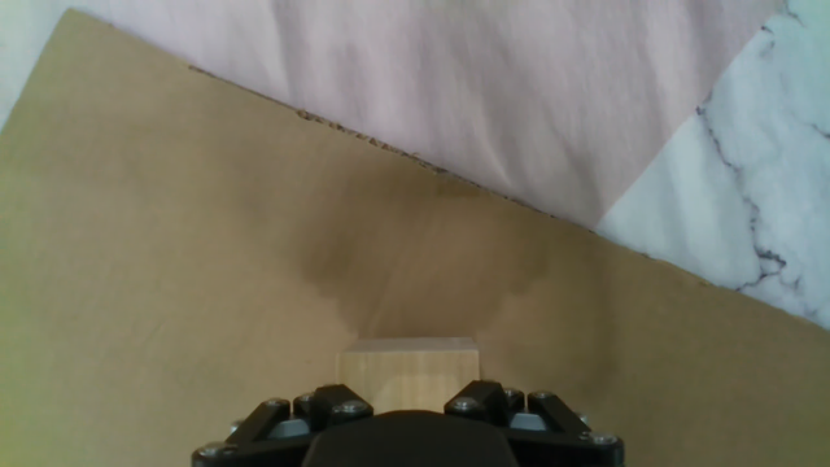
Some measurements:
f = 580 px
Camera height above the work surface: 32 centimeters.
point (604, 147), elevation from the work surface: 0 centimeters.
